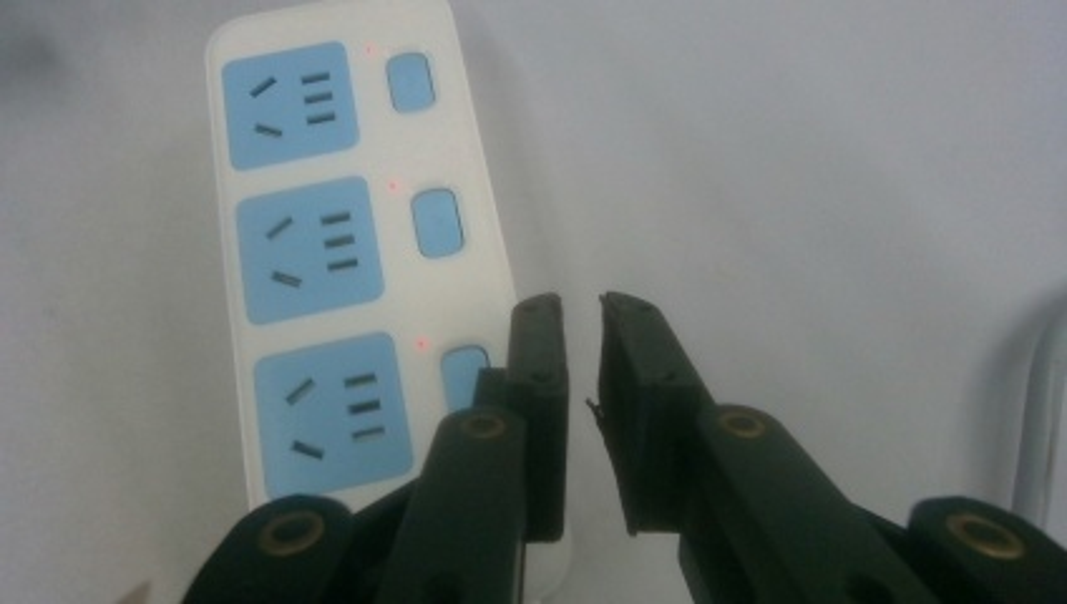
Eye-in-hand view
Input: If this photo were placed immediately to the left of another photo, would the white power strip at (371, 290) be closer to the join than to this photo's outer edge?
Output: no
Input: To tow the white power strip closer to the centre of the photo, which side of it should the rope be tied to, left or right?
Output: right
